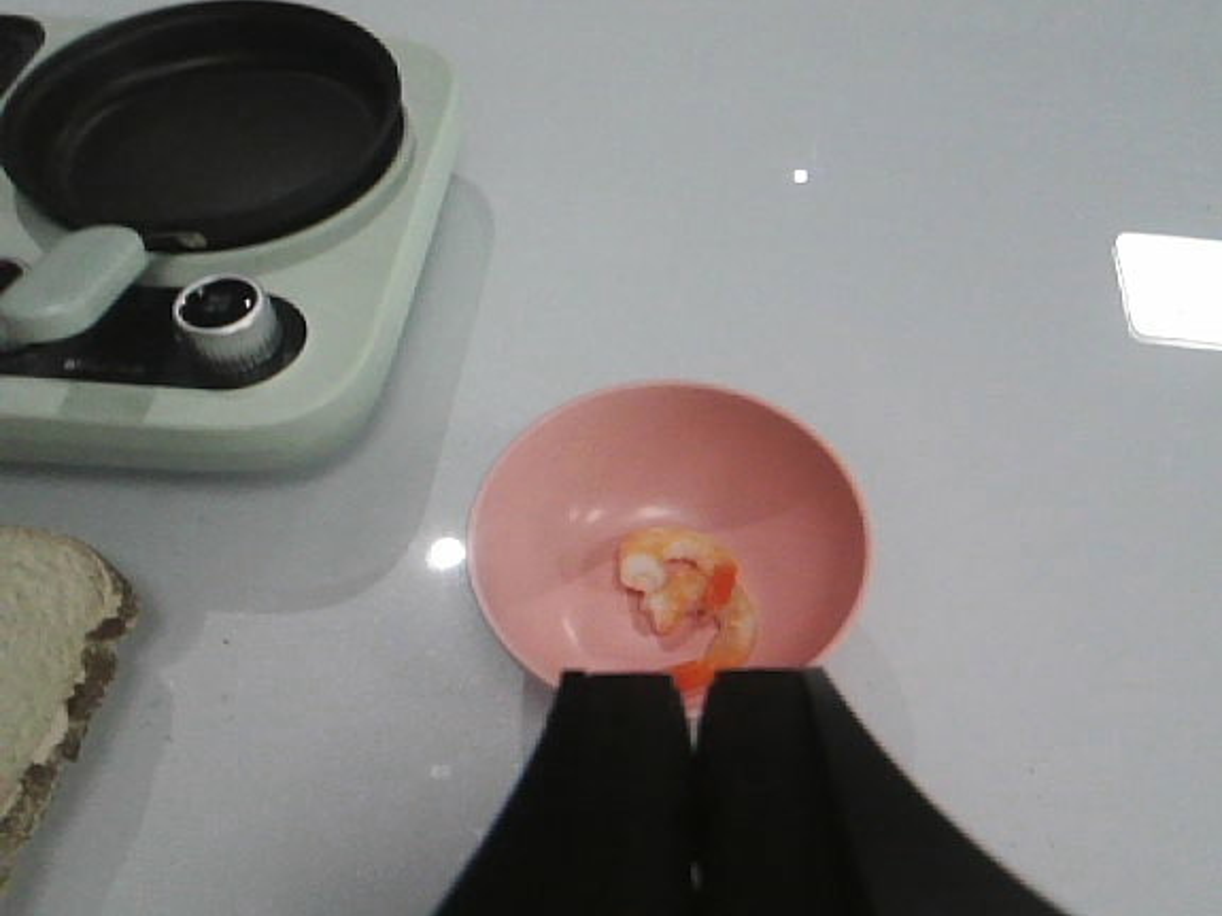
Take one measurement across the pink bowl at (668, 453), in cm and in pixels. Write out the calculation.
Physical size: about 13.3 cm
Edge pixels: (470, 542), (864, 515)
Apparent size = sqrt((864 - 470)^2 + (542 - 515)^2) = 395 px
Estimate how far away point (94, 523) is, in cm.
41.5
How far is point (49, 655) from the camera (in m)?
0.34
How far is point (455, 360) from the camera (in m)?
0.47
